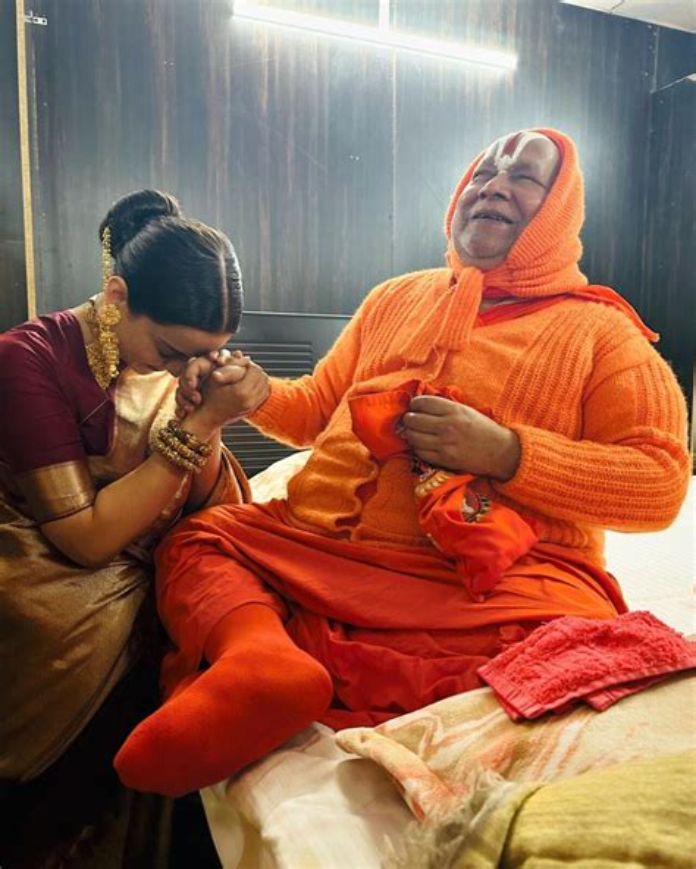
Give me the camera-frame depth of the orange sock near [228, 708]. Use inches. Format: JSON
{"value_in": 35.4}
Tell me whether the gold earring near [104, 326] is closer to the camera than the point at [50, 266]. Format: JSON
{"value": true}
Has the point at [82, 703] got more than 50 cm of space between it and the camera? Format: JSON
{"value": true}
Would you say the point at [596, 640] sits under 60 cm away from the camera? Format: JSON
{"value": false}
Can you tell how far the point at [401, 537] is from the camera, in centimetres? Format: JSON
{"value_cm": 112.9}
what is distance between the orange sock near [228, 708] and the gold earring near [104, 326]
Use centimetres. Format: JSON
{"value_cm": 52.6}
